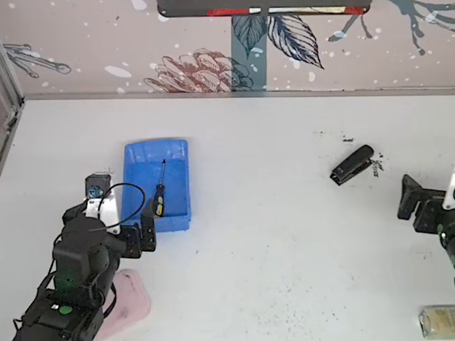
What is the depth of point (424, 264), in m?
0.95
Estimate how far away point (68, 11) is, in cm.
109.3
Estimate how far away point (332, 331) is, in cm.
87.3
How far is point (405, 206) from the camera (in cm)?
78.0
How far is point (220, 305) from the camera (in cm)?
89.8
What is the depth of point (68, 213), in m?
0.77
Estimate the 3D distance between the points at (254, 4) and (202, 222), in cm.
44.1
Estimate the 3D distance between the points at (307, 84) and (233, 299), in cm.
58.2
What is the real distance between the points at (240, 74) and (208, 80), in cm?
8.2
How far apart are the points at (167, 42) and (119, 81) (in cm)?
17.5
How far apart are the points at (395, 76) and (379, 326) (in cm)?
63.1
